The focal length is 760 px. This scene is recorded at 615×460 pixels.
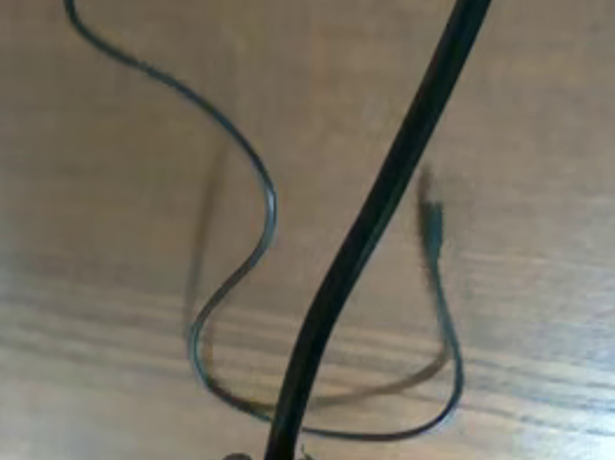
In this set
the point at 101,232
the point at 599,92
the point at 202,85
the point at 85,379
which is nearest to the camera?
the point at 599,92

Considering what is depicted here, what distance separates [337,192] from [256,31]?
71 millimetres

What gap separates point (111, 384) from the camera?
13.62 inches

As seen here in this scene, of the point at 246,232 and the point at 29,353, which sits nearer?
the point at 246,232

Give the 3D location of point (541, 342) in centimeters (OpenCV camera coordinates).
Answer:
(9.2, 4.4, 30.4)

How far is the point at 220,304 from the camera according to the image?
325mm

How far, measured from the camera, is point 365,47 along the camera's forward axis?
286 mm

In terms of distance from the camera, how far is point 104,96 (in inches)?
12.19

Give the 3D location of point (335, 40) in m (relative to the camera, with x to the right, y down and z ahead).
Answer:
(0.010, -0.072, 0.287)

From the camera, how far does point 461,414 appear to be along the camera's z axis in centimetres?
31.9

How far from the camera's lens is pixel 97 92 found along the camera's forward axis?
31.0 centimetres

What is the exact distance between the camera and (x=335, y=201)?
0.30 metres

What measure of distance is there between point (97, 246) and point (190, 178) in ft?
0.18

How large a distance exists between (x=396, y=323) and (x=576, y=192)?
0.09 metres

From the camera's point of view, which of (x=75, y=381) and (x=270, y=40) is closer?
(x=270, y=40)

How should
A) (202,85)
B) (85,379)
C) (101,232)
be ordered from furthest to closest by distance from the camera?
1. (85,379)
2. (101,232)
3. (202,85)

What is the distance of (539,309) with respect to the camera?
0.986 feet

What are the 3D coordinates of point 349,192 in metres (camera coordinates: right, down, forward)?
(0.016, -0.015, 0.302)

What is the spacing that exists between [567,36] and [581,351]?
122 mm

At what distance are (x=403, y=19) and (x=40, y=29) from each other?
0.484 ft

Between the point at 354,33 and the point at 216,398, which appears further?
the point at 216,398

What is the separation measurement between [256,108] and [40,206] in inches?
4.23

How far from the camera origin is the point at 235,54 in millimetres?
295
